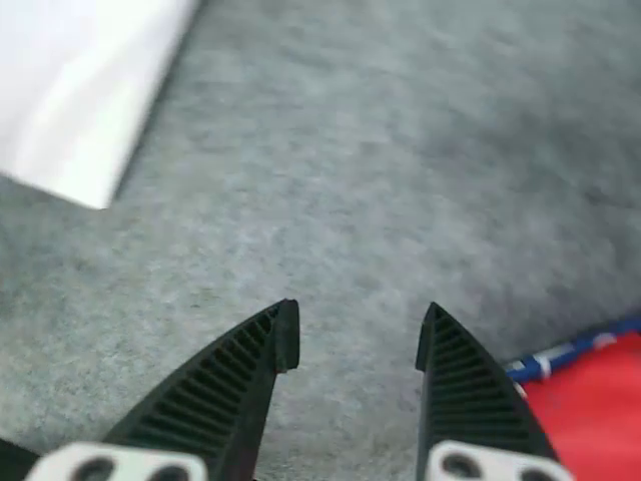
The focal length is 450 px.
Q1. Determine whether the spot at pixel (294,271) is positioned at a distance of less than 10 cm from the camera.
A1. no

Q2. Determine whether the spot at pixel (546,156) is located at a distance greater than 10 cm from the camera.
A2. yes

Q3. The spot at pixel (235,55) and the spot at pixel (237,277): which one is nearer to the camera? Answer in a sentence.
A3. The nearer one is the spot at pixel (235,55).

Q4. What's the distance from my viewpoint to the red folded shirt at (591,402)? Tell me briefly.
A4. Maybe 21.0 cm.

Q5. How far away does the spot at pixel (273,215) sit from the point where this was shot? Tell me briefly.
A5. 21.2 cm or so.

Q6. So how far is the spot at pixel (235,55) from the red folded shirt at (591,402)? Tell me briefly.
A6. roughly 22.1 cm

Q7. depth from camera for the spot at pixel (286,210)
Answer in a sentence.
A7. It's roughly 21.1 cm from the lens.

